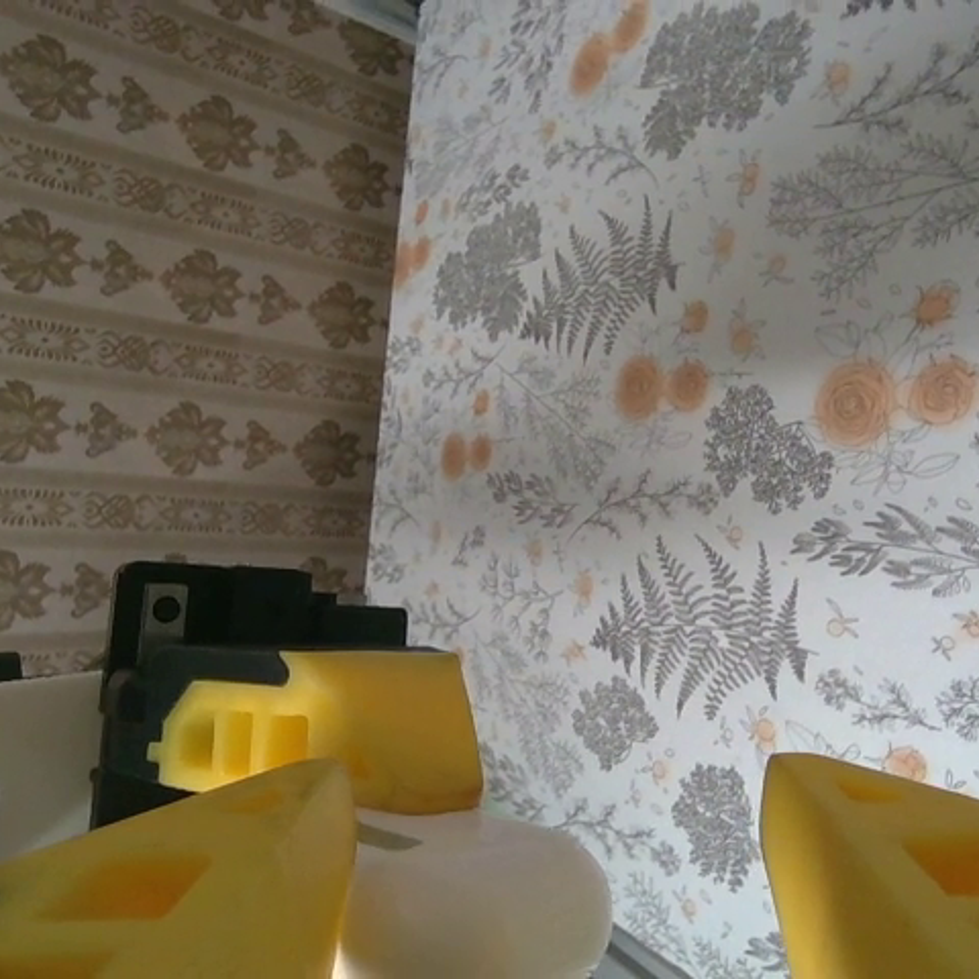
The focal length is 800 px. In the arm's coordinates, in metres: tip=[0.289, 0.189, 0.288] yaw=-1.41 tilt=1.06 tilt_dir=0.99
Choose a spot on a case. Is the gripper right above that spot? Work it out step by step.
Case: pixel (482, 900)
Where the gripper would land: right of the image
Error right in the image: about -0.005 m
Error up in the image: about -0.012 m
Image right, in the arm's axes = (cos(yaw), sin(yaw)) = (cos(-1.41), sin(-1.41)) = (0.160, -0.987)
Image up, in the arm's axes = (-sin(yaw), cos(yaw)) = (0.987, 0.160)
Move = error right * image right + error up * image up = -0.005 * (0.160, -0.987) + (-0.012) * (0.987, 0.160) = (-0.013, 0.003) m
New position = tip + move = (0.289, 0.189) + (-0.013, 0.003) = (0.276, 0.192) m
Length of the move = sqrt((-0.013)^2 + 0.003^2) = 0.013 m
Lined up (within 0.02 m)? 0.013 < 0.02, so yes
